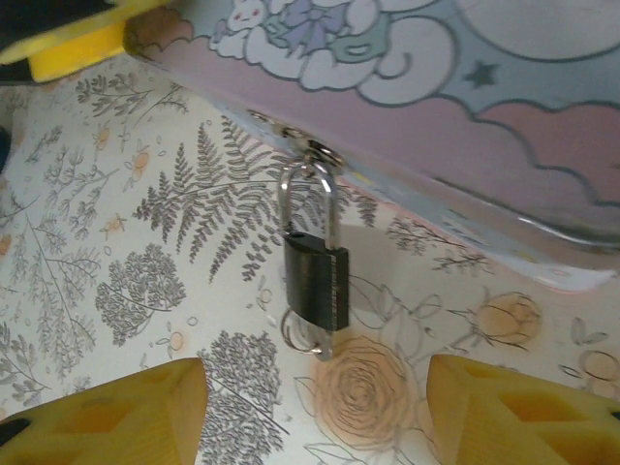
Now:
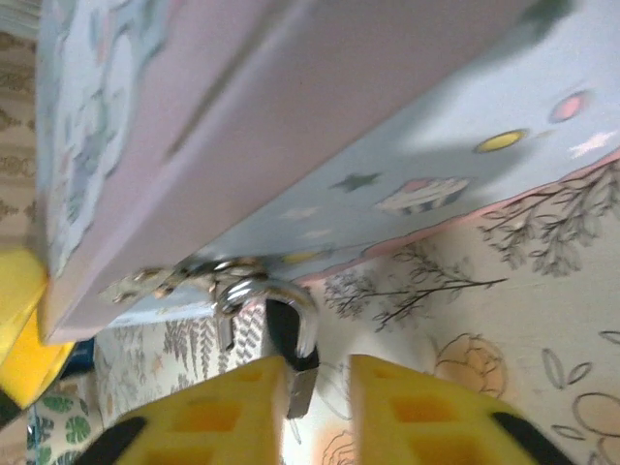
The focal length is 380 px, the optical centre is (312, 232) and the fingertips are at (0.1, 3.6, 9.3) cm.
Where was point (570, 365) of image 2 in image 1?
[590, 332]
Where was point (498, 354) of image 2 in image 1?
[539, 312]
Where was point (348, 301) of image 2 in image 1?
[413, 239]
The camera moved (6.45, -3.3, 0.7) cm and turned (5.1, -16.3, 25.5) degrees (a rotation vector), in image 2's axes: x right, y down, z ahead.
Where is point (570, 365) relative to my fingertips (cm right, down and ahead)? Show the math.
In image 1: (590, 332)
Lens distortion: small
Corrected for the turn = (590, 332) rotated by (-5.1, 16.3, -25.5) degrees = (846, 201)
Parallax in x = 846 - 570 = 276 px
Pixels from centre = 846 - 312 = 534 px
Depth = (focal length * move right - pixels from centre * move ahead) / parallax = (380 * 6.45 - 534 * 0.7) / 276 = (2451 - 373.8) / 276 = 2077.2 / 276 = 7.5 cm
Right of the camera = (x - centre x) * depth / focal length = (570 - 312) * 7.5 / 380 = 5.1 cm
Down from the camera = (y - centre y) * depth / focal length = (365 - 232) * 7.5 / 380 = 2.6 cm
From the fingertips = (right, down, depth) - fingertips = (5.1, 2.6, 7.5) - (0.1, 3.6, 9.3) = (5.0, -1.0, -1.8) cm
Between the fingers? no
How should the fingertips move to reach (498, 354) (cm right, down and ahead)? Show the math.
In image 1: (539, 312)
Lens distortion: small
Corrected for the turn = (539, 312) rotated by (-5.1, 16.3, -25.5) degrees = (750, 208)
Parallax in x = 750 - 498 = 252 px
Pixels from centre = 750 - 312 = 438 px
Depth = (focal length * move right - pixels from centre * move ahead) / parallax = (380 * 6.45 - 438 * 0.7) / 252 = (2451 - 306.6) / 252 = 2144.4 / 252 = 8.5 cm
Right of the camera = (x - centre x) * depth / focal length = (498 - 312) * 8.5 / 380 = 4.2 cm
Down from the camera = (y - centre y) * depth / focal length = (354 - 232) * 8.5 / 380 = 2.7 cm
From the fingertips = (right, down, depth) - fingertips = (4.2, 2.7, 8.5) - (0.1, 3.6, 9.3) = (4.1, -0.9, -0.8) cm
Between the fingers? maybe
